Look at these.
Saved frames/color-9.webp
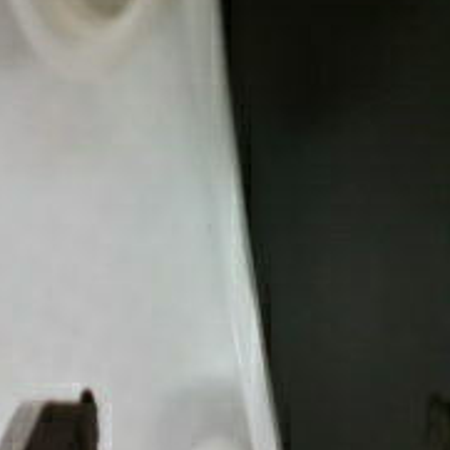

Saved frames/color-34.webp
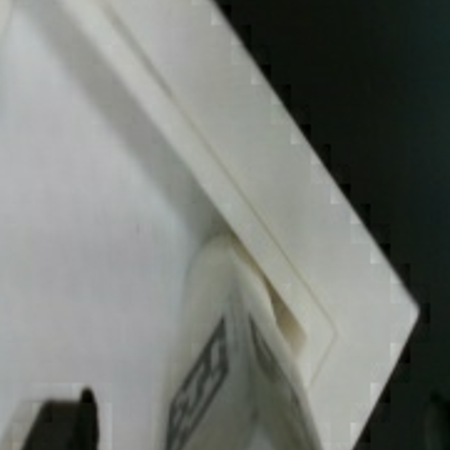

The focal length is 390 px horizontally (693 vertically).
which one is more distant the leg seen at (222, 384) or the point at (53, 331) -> the point at (53, 331)
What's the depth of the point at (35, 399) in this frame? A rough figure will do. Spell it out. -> sixteen centimetres
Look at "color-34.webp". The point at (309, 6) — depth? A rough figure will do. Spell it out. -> fourteen centimetres
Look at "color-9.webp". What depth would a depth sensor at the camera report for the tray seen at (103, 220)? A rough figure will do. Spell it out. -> twelve centimetres
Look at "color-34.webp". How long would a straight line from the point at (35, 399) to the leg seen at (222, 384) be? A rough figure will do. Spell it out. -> eleven centimetres
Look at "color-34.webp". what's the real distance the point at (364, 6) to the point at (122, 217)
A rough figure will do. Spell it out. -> ten centimetres
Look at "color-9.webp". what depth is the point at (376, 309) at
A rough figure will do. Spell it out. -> thirteen centimetres
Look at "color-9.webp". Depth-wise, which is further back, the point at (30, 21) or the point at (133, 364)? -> the point at (133, 364)
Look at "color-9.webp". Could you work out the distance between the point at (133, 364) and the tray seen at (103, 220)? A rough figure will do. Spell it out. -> three centimetres
